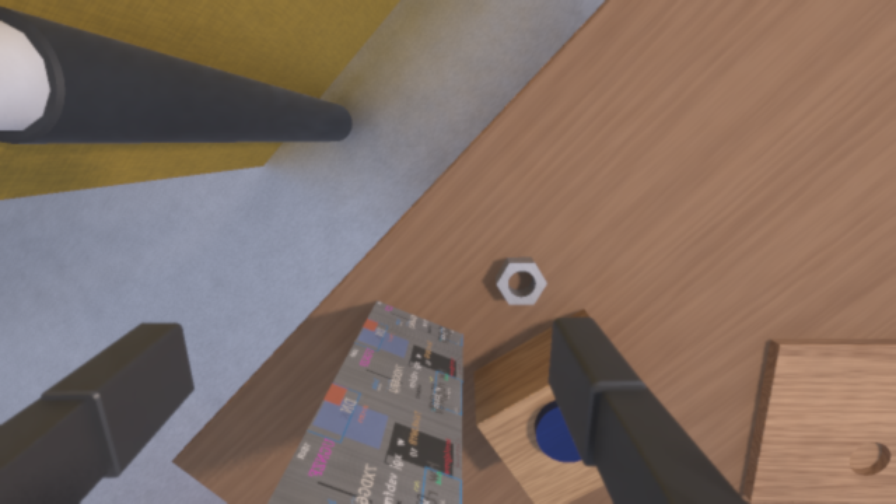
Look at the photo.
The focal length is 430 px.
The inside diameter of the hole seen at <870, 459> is 1.3 inches.
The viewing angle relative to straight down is 14 degrees.
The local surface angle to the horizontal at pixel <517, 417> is 0 degrees.
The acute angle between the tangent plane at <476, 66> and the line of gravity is 90 degrees.
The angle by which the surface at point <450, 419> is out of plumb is 0 degrees.
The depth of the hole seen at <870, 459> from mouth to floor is 0.3 inches.
